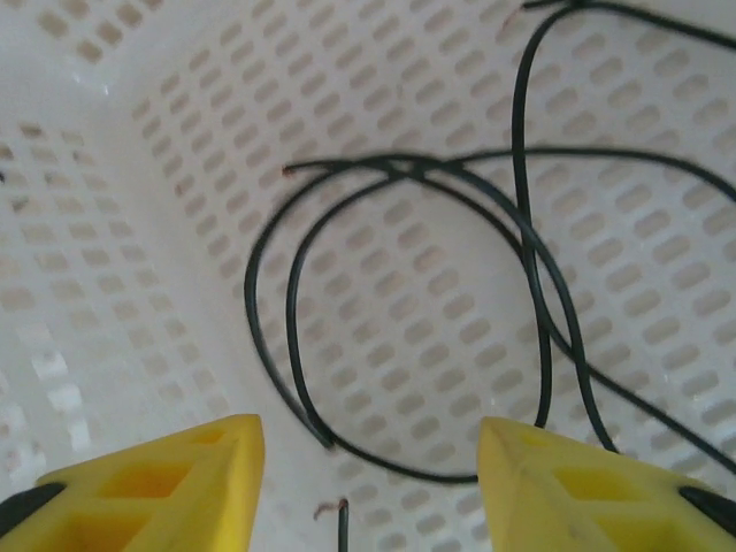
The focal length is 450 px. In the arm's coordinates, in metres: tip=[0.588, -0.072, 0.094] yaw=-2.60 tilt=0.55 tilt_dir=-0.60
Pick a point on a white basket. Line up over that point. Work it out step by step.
White basket: at (154, 115)
Spot straight below the gripper: (415, 381)
Error right in the picture ~ -0.103 m
Error up in the picture ~ 0.100 m
Picture right, in the arm's axes = (cos(yaw), sin(yaw)) = (cos(-2.60), sin(-2.60)) = (-0.857, -0.516)
Picture up, in the arm's axes = (-sin(yaw), cos(yaw)) = (0.516, -0.857)
Move = error right * picture right + error up * picture up = -0.103 * (-0.857, -0.516) + 0.100 * (0.516, -0.857) = (0.140, -0.033) m
Goal = tip + move = (0.588, -0.072) + (0.140, -0.033) = (0.728, -0.105) m
Length of the move = sqrt(0.140**2 + (-0.033)**2) = 0.144 m
Lined up before the move (within 0.02 m)? 0.144 >= 0.02, so no
